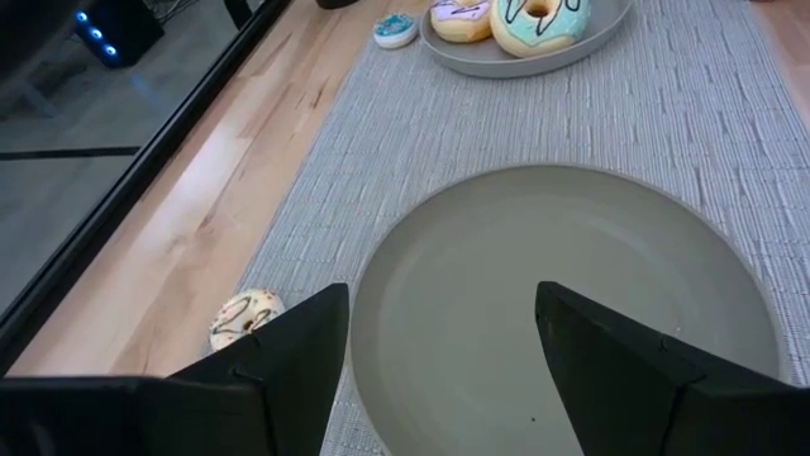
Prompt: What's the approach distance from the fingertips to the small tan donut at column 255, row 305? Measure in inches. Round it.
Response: Still 5 inches.

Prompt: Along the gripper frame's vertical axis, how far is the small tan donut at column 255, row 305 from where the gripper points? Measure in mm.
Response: Shift 78 millimetres down.

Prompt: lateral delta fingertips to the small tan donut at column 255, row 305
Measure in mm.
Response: About 108 millimetres to the left, I think.

